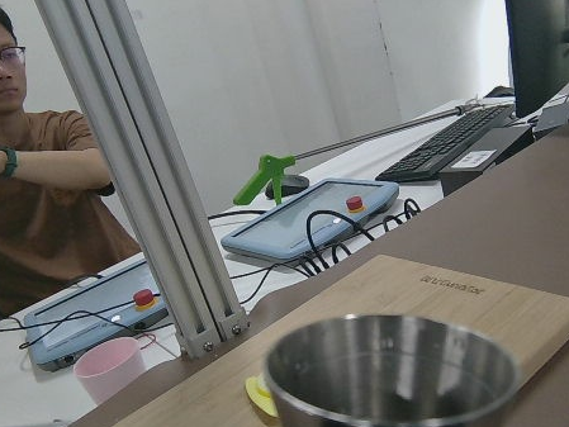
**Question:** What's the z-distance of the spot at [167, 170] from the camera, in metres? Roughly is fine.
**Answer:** Approximately 0.53 metres

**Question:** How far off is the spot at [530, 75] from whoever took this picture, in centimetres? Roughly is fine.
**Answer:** Approximately 91 centimetres

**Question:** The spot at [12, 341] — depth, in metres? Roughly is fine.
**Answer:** Approximately 0.94 metres

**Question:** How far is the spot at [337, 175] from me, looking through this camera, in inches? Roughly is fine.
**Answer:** Approximately 54 inches

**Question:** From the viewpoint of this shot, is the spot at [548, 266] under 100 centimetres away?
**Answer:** Yes

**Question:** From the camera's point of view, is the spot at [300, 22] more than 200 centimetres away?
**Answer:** Yes

